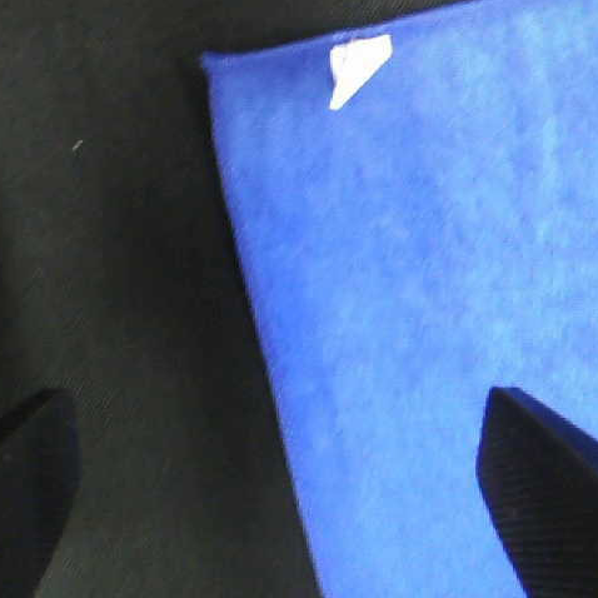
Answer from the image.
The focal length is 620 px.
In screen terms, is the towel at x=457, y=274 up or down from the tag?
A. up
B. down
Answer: B
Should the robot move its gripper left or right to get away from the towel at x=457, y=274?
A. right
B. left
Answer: B
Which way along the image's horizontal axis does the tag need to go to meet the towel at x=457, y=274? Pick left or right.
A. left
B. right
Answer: B
